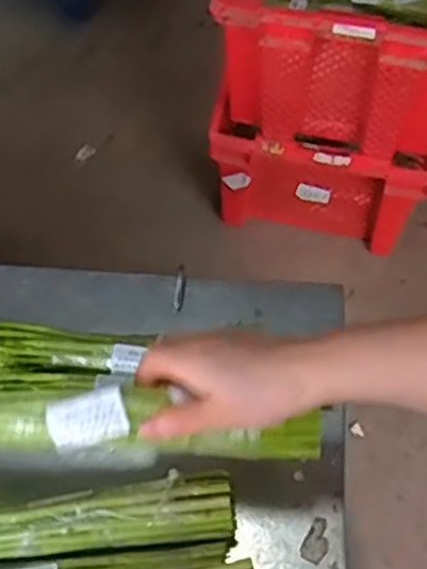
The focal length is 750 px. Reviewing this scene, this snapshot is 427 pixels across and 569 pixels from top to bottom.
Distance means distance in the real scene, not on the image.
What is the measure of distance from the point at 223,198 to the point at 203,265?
0.472 feet

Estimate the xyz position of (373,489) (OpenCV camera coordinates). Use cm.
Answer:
(28.0, 36.2, 129.6)

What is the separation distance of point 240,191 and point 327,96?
0.296 meters

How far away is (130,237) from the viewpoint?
5.399 feet

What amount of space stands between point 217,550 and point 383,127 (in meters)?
0.923

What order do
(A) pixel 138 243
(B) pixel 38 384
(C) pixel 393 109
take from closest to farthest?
1. (B) pixel 38 384
2. (C) pixel 393 109
3. (A) pixel 138 243

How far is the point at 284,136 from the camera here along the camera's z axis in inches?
53.60

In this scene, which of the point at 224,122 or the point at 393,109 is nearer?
the point at 393,109

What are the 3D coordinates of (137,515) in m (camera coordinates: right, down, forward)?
(-0.055, 0.168, 0.532)

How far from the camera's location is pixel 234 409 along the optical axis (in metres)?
0.458

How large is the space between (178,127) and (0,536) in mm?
1257

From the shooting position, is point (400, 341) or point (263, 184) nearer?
point (400, 341)

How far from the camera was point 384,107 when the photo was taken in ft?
4.052

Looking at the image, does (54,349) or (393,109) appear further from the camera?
(393,109)

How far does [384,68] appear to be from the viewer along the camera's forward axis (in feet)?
3.696

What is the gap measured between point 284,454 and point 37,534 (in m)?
0.193

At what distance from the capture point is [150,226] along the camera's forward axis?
1642 millimetres

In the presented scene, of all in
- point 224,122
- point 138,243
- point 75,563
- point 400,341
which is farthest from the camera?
point 138,243

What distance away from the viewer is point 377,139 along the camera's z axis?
51.97 inches

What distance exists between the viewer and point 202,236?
5.269ft

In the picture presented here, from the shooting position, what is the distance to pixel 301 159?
4.411 ft

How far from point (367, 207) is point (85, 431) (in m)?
1.076

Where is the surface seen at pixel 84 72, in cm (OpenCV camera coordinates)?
(-28.7, -46.7, 170.2)
